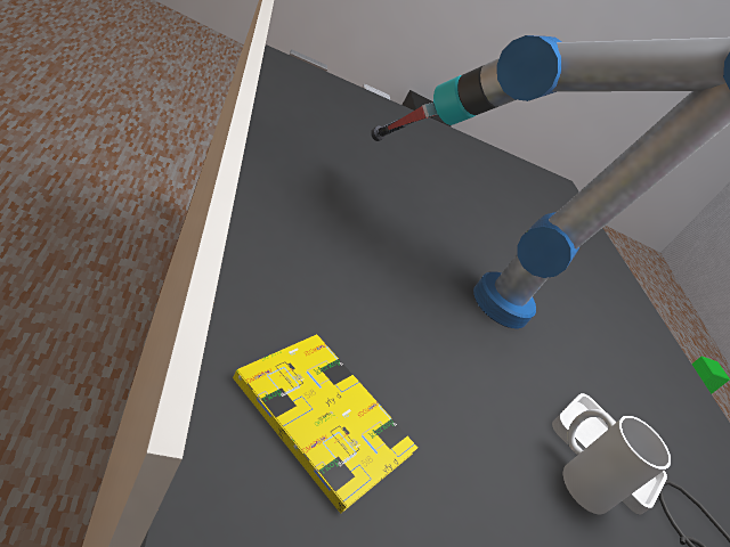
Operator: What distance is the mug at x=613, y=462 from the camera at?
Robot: 26.9 inches
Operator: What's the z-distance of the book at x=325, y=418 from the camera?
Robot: 24.7 inches
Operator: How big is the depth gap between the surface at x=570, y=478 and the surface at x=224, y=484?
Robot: 7.7 inches
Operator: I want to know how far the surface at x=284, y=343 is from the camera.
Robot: 27.7 inches
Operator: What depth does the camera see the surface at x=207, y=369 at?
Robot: 24.7 inches
